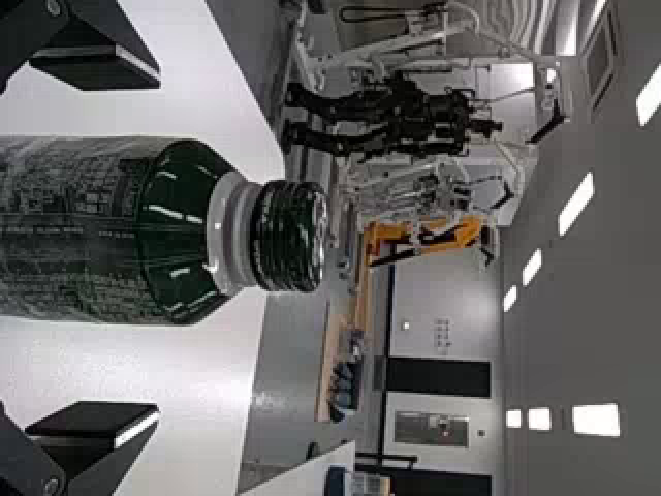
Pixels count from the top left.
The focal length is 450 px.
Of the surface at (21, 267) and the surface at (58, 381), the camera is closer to the surface at (21, 267).
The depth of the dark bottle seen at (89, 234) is 13.7 centimetres.
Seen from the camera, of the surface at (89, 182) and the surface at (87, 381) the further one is the surface at (87, 381).
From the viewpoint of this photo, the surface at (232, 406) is 39.6 centimetres away.
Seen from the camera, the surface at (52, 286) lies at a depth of 14.7 centimetres.
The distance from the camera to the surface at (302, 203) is 14.2 centimetres.
